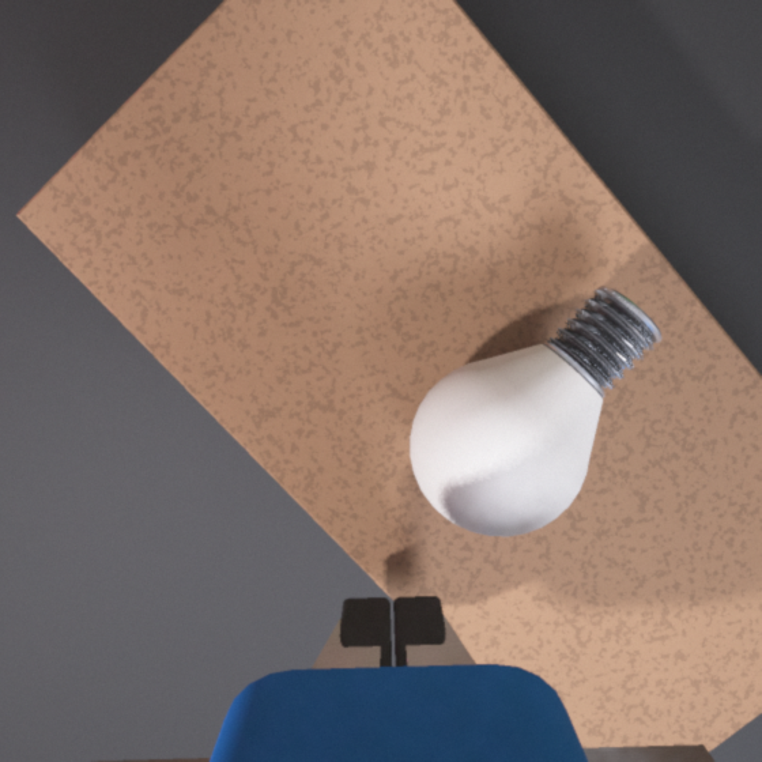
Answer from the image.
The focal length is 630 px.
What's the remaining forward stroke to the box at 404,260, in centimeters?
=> approximately 1.2 cm
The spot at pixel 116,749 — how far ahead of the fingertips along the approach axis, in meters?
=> approximately 0.074 m
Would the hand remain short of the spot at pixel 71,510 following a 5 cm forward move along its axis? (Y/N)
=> Y
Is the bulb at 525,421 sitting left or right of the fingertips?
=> right
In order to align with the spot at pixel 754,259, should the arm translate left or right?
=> right
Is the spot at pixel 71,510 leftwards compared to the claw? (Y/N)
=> Y
